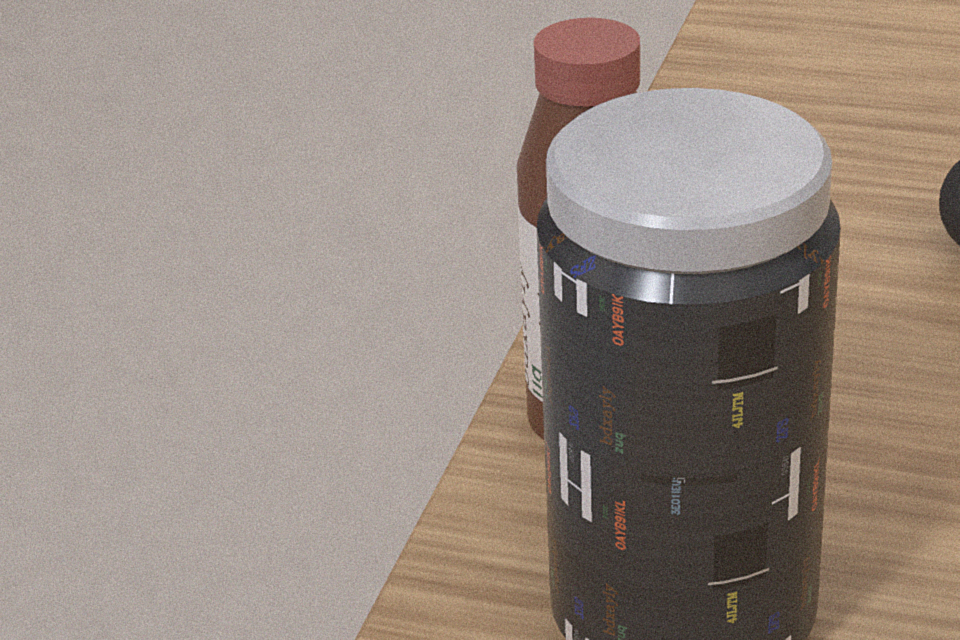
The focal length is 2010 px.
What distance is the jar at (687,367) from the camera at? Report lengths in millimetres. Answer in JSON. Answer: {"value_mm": 468}
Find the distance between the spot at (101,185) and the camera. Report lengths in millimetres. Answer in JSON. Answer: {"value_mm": 2370}
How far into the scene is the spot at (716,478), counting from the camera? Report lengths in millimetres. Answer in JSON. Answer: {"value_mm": 486}
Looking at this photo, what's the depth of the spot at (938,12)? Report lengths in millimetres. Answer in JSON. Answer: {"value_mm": 869}
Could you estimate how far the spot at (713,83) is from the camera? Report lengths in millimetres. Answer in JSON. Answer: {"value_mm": 823}
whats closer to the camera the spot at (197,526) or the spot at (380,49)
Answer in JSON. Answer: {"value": "spot at (197,526)"}
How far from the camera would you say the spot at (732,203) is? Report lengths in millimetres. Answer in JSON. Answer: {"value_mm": 456}
